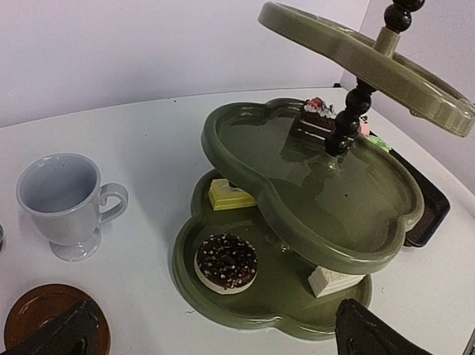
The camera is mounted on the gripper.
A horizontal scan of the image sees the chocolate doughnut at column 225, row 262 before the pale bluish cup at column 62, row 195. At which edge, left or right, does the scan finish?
left
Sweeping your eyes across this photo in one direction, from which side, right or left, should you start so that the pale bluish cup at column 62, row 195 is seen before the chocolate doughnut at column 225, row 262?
left
